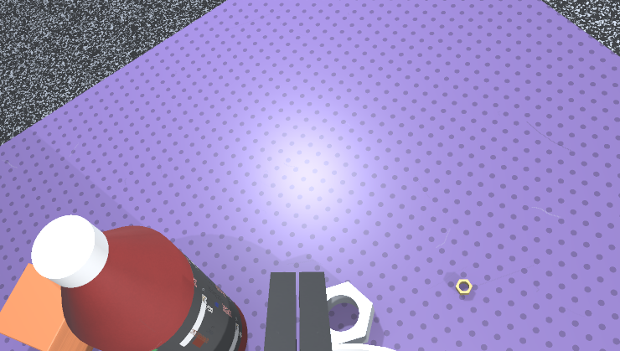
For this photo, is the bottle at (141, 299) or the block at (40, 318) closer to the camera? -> the bottle
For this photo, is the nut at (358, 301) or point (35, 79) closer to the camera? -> the nut at (358, 301)
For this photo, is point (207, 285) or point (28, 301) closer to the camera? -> point (207, 285)
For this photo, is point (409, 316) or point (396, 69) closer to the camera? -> point (409, 316)
